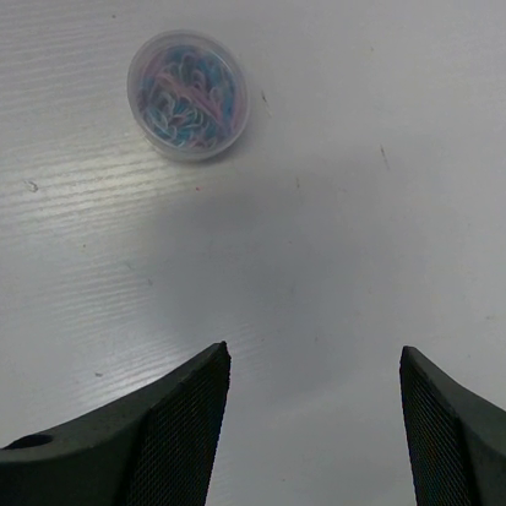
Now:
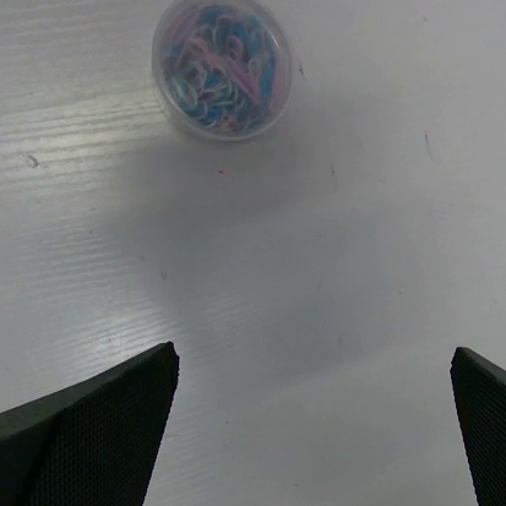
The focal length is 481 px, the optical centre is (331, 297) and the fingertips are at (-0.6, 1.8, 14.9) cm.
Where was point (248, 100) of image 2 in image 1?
[213, 122]
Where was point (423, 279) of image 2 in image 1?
[391, 281]
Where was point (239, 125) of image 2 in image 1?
[206, 144]
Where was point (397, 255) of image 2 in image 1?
[365, 260]
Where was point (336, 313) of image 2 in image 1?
[312, 316]
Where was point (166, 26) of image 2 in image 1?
[138, 65]
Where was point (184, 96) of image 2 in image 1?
[156, 122]
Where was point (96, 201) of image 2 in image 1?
[88, 219]
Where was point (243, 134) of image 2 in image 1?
[210, 150]
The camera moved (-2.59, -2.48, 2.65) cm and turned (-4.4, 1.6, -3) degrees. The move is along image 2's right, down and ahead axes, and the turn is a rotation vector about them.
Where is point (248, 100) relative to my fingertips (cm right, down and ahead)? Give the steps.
Match in image 1: (213, 122)
Lens distortion: small
With the camera's turn undone = (213, 122) rotated by (4.4, -1.6, 3) degrees = (205, 71)
Shift in x = 205 - 248 = -43 px
Pixels from centre = 205 - 331 = -126 px
Depth = (focal length * move right - pixels from centre * move ahead) / shift = (481 * (-2.59) - (-126) * 2.65) / (-43) = (-1245.79 - (-333.9)) / (-43) = -911.89 / (-43) = 21.2 cm
Right of the camera = (x - centre x) * depth / focal length = (248 - 331) * 21.2 / 481 = -3.7 cm
Down from the camera = (y - centre y) * depth / focal length = (100 - 297) * 21.2 / 481 = -8.7 cm
Offset = (right, down, depth) - fingertips = (-3.7, -8.7, 21.2) - (-0.6, 1.8, 14.9) = (-3.1, -10.5, 6.3) cm
Would the fingertips close on that exact spot? no
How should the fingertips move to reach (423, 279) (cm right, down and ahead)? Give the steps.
Match in image 1: (391, 281)
Lens distortion: small
With the camera's turn undone = (391, 281) rotated by (4.4, -1.6, 3) degrees = (379, 247)
Shift in x = 379 - 423 = -44 px
Pixels from centre = 379 - 331 = 48 px
Depth = (focal length * move right - pixels from centre * move ahead) / shift = (481 * (-2.59) - 48 * 2.65) / (-44) = (-1245.79 - 127.2) / (-44) = -1372.99 / (-44) = 31.2 cm
Right of the camera = (x - centre x) * depth / focal length = (423 - 331) * 31.2 / 481 = 6.0 cm
Down from the camera = (y - centre y) * depth / focal length = (279 - 297) * 31.2 / 481 = -1.2 cm
Offset = (right, down, depth) - fingertips = (6.0, -1.2, 31.2) - (-0.6, 1.8, 14.9) = (6.6, -3.0, 16.3) cm
Would the fingertips close on that exact spot? no
